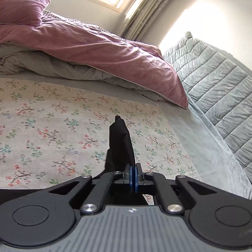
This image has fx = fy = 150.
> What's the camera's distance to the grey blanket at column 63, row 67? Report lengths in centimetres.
47.5
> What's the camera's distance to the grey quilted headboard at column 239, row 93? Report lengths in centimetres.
85.0
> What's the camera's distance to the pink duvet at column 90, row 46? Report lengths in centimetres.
49.2
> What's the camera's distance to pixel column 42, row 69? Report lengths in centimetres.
43.0
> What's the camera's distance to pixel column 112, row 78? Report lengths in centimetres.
64.0
